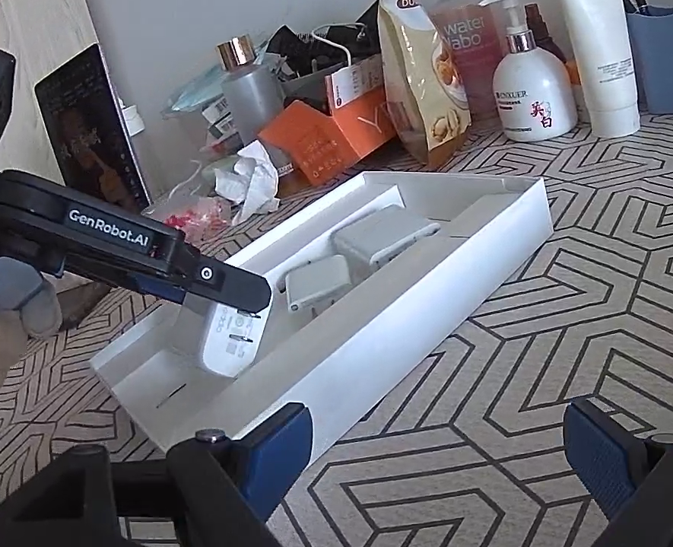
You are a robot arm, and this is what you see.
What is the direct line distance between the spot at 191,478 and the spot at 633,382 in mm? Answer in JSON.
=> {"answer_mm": 201}
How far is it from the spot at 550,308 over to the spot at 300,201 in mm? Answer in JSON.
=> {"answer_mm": 368}
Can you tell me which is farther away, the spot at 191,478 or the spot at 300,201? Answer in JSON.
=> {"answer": "spot at 300,201"}
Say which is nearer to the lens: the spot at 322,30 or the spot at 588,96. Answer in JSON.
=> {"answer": "spot at 588,96"}
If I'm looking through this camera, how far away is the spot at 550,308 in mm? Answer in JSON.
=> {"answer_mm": 286}
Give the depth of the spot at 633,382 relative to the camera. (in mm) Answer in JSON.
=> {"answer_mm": 216}
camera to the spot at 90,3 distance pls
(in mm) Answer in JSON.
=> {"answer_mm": 1116}
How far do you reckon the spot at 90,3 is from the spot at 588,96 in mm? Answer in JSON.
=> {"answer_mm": 1136}
